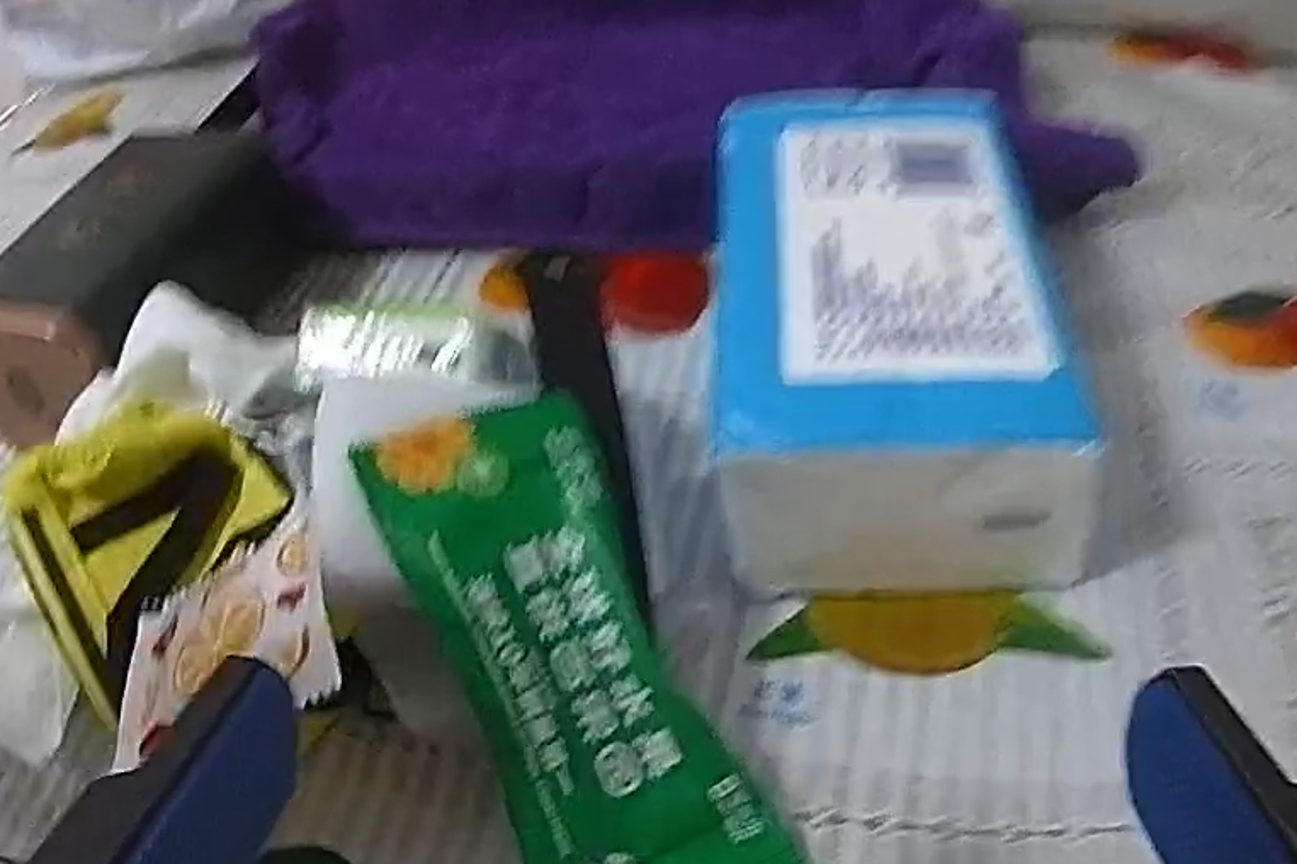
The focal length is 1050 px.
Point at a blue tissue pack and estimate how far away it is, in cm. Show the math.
Pixel: (894, 329)
Edge pixels: (710, 351), (1079, 344)
Apparent size = sqrt((1079 - 710)**2 + (351 - 344)**2) = 369 px
Real size ~ 8.9 cm
Distance from the camera = focal length * real size / apparent size = 1050 * 8.9 / 369 = 25.3 cm
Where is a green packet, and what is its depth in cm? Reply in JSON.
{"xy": [589, 686], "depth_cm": 20.9}
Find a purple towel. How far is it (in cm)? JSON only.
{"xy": [623, 90], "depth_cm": 46.9}
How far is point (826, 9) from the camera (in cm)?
50.2
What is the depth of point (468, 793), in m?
0.222
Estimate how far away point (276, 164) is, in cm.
35.9
